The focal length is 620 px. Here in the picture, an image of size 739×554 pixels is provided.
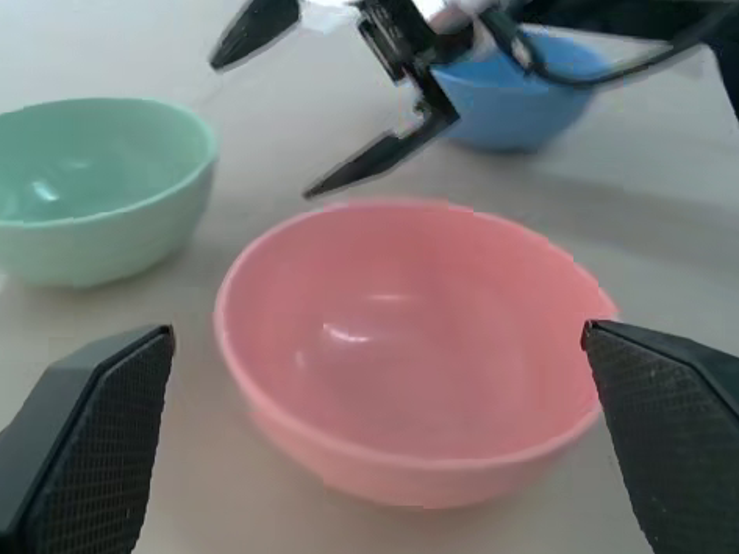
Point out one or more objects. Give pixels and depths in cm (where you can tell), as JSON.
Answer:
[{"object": "green bowl", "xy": [66, 186], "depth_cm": 33.7}, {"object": "pink bowl", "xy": [411, 365], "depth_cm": 26.8}, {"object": "blue bowl", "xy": [521, 77]}]

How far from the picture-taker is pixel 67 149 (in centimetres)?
34.0

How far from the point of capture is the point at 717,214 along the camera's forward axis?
15.41 inches

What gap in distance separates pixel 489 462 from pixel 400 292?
12.1 centimetres

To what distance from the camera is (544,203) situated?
0.39 m

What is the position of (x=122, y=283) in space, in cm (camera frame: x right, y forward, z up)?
(-12.5, 30.5, -0.3)

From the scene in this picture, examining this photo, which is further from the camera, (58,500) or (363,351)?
(363,351)

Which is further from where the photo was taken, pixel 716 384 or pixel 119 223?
pixel 119 223

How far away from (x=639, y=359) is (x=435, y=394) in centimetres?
17.2

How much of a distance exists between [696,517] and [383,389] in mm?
186

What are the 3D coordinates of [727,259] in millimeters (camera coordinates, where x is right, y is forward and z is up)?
(198, 355, 9)

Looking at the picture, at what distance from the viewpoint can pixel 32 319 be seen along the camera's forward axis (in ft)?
0.93

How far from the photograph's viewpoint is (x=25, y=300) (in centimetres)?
29.3

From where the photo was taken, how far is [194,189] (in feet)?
0.92

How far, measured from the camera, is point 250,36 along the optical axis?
302mm

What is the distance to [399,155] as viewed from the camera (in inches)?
12.18

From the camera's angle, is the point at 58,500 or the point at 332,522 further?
the point at 332,522

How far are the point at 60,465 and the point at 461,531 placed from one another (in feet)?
0.58
